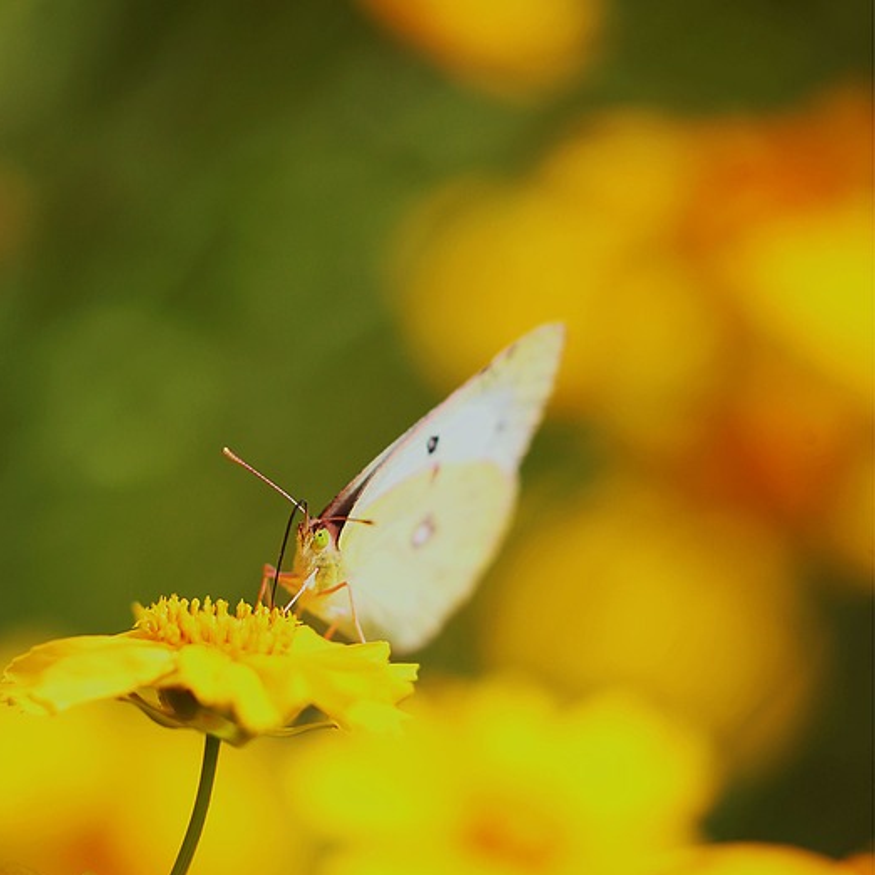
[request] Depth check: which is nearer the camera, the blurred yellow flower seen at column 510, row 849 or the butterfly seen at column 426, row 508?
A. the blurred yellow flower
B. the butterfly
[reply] B.
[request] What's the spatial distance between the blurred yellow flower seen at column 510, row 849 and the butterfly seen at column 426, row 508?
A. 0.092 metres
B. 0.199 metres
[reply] A.
